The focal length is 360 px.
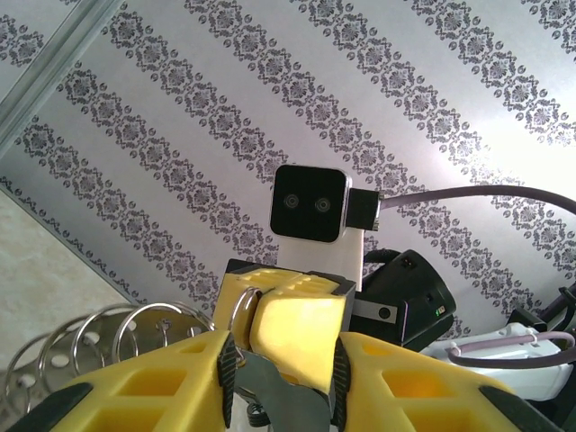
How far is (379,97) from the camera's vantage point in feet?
2.105

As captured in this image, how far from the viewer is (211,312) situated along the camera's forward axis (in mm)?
711

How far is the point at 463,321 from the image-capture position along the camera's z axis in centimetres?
70.7

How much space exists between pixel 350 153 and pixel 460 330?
1.384 feet

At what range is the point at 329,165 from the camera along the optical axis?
662 millimetres

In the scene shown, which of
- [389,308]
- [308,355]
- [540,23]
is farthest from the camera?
[540,23]

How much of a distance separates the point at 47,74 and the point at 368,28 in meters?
0.580

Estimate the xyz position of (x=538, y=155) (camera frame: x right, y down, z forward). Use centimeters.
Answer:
(47.7, -11.8, 65.1)

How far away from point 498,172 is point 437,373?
708mm

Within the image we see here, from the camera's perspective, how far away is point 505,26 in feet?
2.028

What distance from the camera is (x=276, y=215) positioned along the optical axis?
0.206 meters

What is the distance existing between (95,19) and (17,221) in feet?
1.224

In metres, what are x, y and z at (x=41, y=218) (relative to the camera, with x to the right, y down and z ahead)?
(-0.472, -0.001, 0.689)

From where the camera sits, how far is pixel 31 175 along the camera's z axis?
677 mm

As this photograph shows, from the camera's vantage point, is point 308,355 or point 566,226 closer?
point 308,355

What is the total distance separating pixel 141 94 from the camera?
650mm

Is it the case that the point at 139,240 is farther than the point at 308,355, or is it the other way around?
the point at 139,240

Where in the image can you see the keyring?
[286, 396]
